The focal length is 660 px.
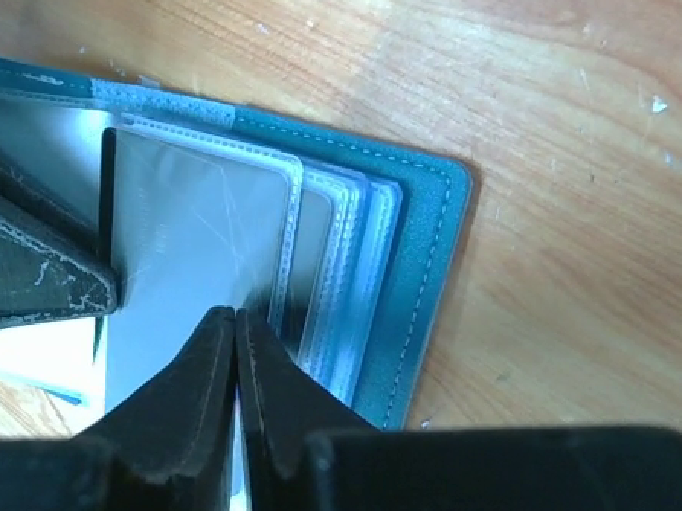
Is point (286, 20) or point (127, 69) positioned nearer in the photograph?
point (286, 20)

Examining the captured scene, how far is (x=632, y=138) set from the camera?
12.1 centimetres

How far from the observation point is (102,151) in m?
0.16

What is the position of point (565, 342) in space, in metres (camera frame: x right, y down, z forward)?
(0.043, 0.017, 0.135)

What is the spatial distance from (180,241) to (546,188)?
83 millimetres

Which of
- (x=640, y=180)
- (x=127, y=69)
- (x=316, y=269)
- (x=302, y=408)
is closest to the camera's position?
(x=302, y=408)

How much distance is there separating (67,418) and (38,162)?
0.10 metres

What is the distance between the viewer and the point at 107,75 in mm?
172

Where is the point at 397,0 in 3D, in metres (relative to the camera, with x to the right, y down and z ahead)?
(0.011, -0.051, 0.133)

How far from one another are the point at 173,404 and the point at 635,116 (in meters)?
0.09

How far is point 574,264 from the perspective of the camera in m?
0.13

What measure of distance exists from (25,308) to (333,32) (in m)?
0.10

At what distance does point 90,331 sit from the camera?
7.06 inches

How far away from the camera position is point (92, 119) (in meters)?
0.16

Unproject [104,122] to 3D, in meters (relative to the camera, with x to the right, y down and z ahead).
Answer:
(-0.060, -0.034, 0.160)

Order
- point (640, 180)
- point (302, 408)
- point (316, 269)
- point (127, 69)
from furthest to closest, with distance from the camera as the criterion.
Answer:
1. point (127, 69)
2. point (316, 269)
3. point (640, 180)
4. point (302, 408)

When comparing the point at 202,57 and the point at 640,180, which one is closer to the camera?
the point at 640,180

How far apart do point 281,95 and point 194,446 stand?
3.81 inches

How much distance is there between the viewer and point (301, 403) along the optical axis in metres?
0.09

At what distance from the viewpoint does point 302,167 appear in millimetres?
140

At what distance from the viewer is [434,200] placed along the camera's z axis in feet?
0.45

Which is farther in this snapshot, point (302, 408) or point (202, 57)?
point (202, 57)

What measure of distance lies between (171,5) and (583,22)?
3.72 inches
